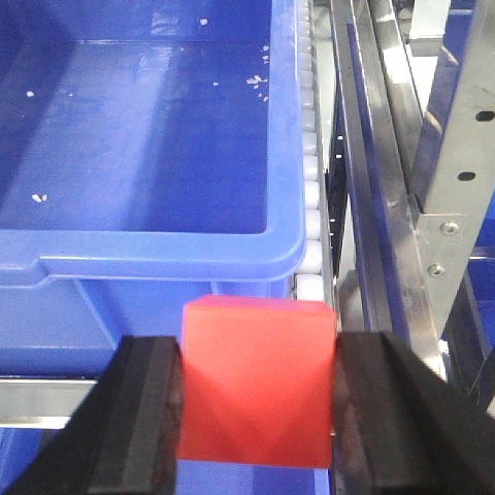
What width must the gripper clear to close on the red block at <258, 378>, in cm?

3 cm wide.

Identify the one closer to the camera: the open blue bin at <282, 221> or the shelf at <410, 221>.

The open blue bin is closest.

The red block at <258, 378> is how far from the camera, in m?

Approximately 0.11 m.

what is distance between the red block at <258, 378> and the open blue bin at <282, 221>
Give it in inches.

Around 5 in.

